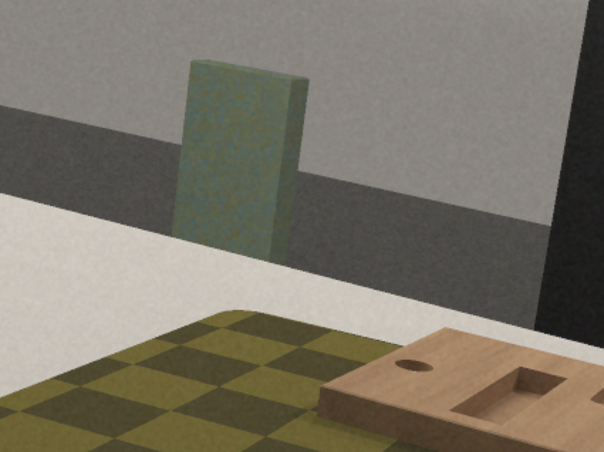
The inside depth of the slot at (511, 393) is 8 mm.
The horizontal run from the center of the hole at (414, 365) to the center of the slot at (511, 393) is 34 mm.
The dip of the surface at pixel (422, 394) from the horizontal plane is 0°.
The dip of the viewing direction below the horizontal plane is 11°.
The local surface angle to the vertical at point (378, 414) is 0°.
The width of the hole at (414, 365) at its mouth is 12 mm.
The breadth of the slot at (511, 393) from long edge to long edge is 16 mm.
